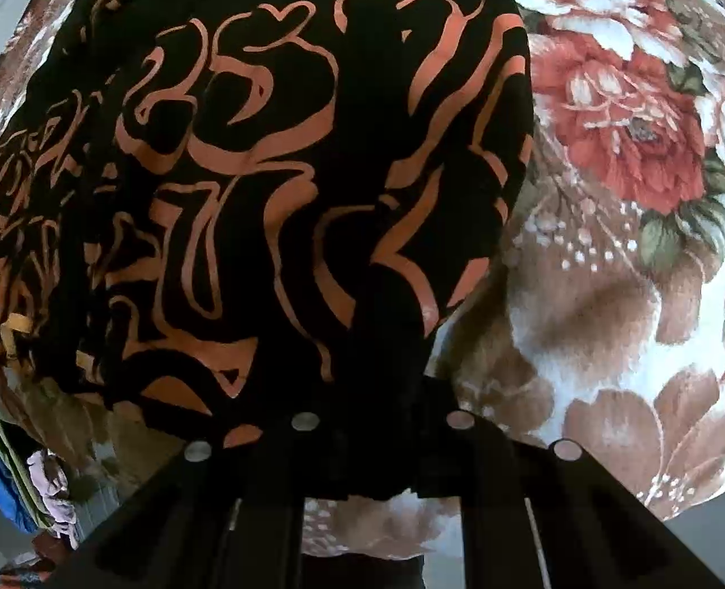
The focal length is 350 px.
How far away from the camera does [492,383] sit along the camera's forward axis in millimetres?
175

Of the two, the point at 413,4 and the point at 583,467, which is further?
the point at 413,4

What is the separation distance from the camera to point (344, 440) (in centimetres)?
8.1

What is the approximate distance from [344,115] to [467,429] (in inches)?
6.18

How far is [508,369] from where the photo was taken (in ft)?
0.572

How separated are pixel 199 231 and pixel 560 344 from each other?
207 millimetres

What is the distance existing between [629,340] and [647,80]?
0.194 m

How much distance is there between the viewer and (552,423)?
0.167 metres

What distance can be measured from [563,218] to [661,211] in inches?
3.11

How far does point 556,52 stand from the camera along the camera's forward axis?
0.167 m

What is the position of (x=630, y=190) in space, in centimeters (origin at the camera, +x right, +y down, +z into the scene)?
(16.7, -6.2, 16.2)

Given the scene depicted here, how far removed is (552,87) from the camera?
169 millimetres

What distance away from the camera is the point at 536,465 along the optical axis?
0.225 feet

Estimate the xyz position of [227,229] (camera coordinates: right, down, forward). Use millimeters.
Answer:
(-69, -32, 165)

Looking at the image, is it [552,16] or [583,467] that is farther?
[552,16]

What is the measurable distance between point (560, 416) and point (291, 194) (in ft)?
0.623

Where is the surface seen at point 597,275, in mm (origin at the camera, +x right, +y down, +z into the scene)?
(136, -9, 168)

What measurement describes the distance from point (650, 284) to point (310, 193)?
209 mm

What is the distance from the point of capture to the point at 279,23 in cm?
17.5

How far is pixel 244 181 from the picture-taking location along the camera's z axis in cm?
16.6

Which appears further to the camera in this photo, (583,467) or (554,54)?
(554,54)
